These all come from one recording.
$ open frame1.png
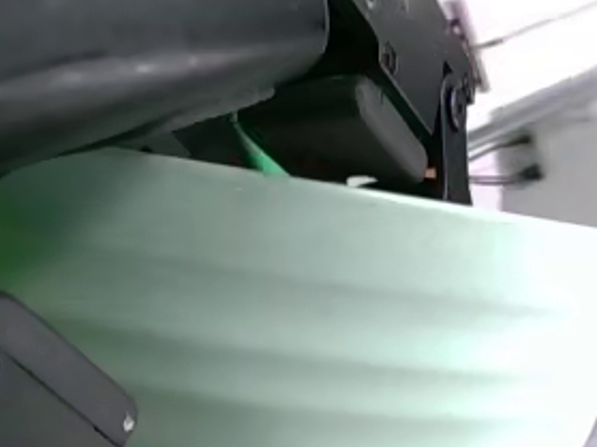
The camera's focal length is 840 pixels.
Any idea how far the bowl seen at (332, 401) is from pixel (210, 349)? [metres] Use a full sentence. In the real scene, the bowl seen at (332, 401) and pixel (210, 349) are separated by 0.022m, point to point.
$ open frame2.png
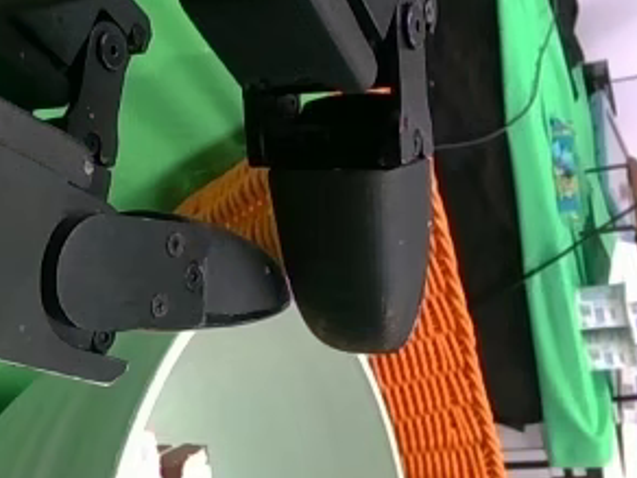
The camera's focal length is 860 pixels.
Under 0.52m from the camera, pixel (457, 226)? No
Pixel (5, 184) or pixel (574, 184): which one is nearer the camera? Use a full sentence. Between pixel (5, 184) and pixel (574, 184), the lens is nearest to pixel (5, 184).
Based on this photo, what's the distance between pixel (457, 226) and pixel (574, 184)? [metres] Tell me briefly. Going straight from pixel (457, 226) to pixel (574, 184) covers 0.199m.
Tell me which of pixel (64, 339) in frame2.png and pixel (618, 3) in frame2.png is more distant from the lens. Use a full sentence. Comparing how far pixel (64, 339) in frame2.png and pixel (618, 3) in frame2.png are from the camera, the farther is pixel (618, 3) in frame2.png.
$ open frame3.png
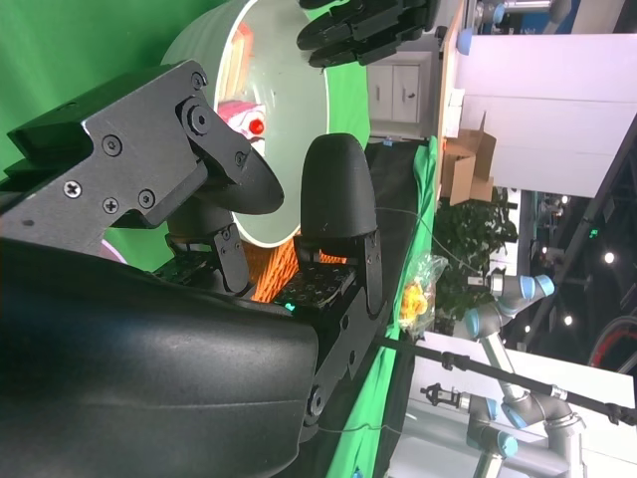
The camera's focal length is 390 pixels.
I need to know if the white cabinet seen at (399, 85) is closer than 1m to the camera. No
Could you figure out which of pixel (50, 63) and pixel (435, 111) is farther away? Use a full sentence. Out of pixel (50, 63) and pixel (435, 111), the one further from the camera is pixel (435, 111).
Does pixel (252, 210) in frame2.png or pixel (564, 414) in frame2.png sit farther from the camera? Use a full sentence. Checking pixel (252, 210) in frame2.png against pixel (564, 414) in frame2.png, the farther from the camera turns out to be pixel (564, 414) in frame2.png.
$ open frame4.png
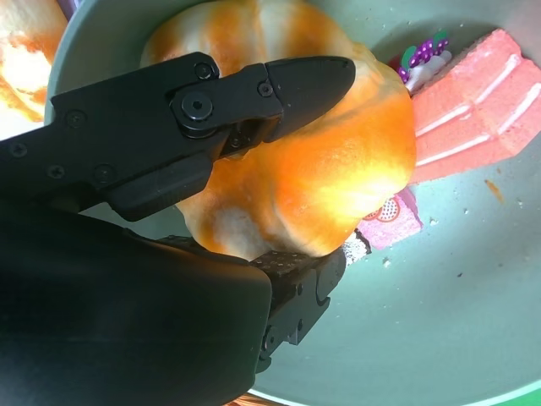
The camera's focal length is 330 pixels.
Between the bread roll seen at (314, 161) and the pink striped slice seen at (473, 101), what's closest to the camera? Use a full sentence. Of the bread roll seen at (314, 161) and the pink striped slice seen at (473, 101), the camera is closer to the bread roll.
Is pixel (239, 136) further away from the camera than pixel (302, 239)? No
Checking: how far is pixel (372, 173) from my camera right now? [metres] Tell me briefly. The range from the camera to pixel (372, 173) is 0.107m.
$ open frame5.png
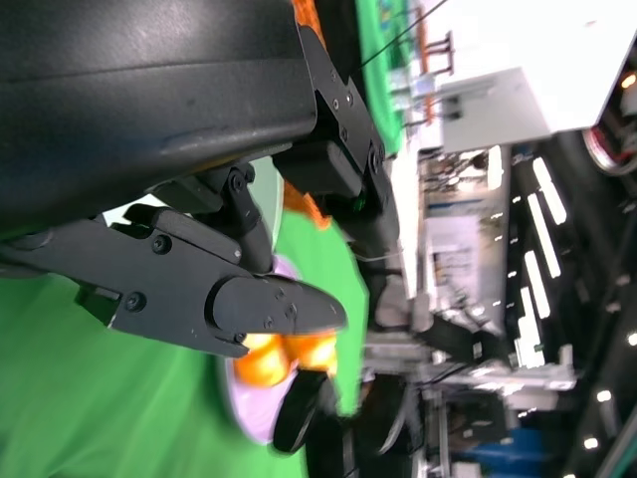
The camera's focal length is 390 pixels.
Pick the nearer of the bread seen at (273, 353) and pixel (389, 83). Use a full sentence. In this photo, of the bread seen at (273, 353) and pixel (389, 83), the one closer to the camera is the bread seen at (273, 353).
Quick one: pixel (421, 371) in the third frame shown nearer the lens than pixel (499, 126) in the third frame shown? Yes
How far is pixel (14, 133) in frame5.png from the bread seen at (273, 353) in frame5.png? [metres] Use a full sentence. The real-world distance between pixel (14, 133) in frame5.png and the bread seen at (273, 353) in frame5.png is approximately 0.356m.
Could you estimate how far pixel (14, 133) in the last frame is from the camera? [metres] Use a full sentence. The range from the camera to pixel (14, 133) in the last frame is 0.048m.
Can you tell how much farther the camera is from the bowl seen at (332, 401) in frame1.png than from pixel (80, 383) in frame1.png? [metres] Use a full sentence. From the camera, the bowl seen at (332, 401) in frame1.png is more distant than pixel (80, 383) in frame1.png by 0.031m.
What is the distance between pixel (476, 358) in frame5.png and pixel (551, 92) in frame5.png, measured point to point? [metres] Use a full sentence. Pixel (551, 92) in frame5.png lies at a distance from pixel (476, 358) in frame5.png of about 1.449m.
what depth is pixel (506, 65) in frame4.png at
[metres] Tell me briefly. The depth of pixel (506, 65) in frame4.png is 0.123m.
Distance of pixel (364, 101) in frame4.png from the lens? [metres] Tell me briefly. Measured from the camera, pixel (364, 101) in frame4.png is 0.107m away.
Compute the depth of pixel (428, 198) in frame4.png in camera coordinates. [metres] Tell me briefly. From the lens, pixel (428, 198) in frame4.png is about 0.179m away.
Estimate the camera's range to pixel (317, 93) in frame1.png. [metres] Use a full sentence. Looking through the camera, pixel (317, 93) in frame1.png is about 0.143m away.
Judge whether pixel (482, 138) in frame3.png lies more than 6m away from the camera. No
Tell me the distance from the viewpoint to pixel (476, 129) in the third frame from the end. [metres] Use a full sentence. The scene depth at pixel (476, 129) in the third frame from the end is 2.586m.
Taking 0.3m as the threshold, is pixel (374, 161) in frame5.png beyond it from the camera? No
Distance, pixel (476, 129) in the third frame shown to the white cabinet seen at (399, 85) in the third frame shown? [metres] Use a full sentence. The distance from pixel (476, 129) in the third frame shown to the white cabinet seen at (399, 85) in the third frame shown is 0.667m.
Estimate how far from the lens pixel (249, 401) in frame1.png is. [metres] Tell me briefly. The depth of pixel (249, 401) in frame1.png is 0.138m.
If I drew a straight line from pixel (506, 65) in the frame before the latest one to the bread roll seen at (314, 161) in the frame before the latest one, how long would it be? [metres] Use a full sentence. Pixel (506, 65) in the frame before the latest one and the bread roll seen at (314, 161) in the frame before the latest one sit about 0.087m from each other.
